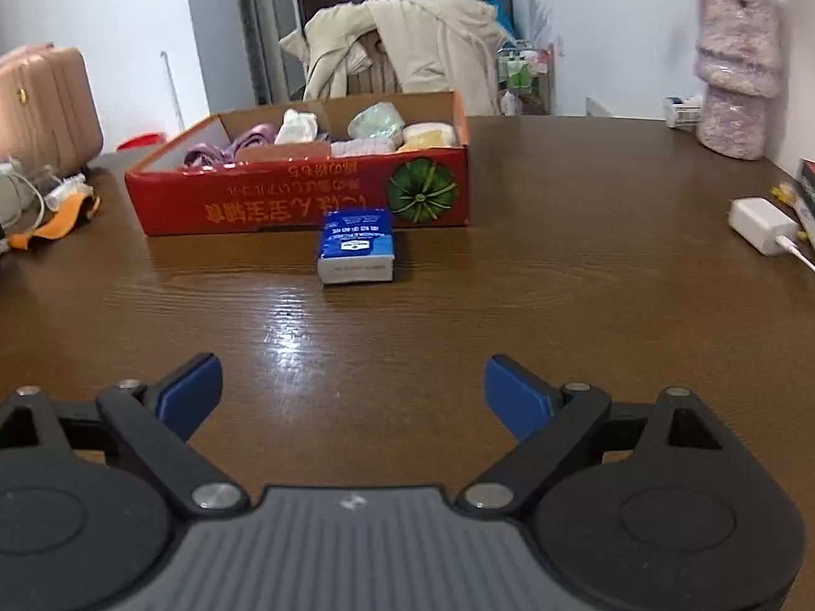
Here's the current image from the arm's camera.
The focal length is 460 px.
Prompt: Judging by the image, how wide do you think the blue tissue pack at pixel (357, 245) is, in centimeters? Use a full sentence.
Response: To fit around the blue tissue pack at pixel (357, 245), the fingers should spread 5.4 centimetres.

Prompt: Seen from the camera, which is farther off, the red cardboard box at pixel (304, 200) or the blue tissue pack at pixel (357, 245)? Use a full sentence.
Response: As for the red cardboard box at pixel (304, 200) and the blue tissue pack at pixel (357, 245), the farther away is the red cardboard box.

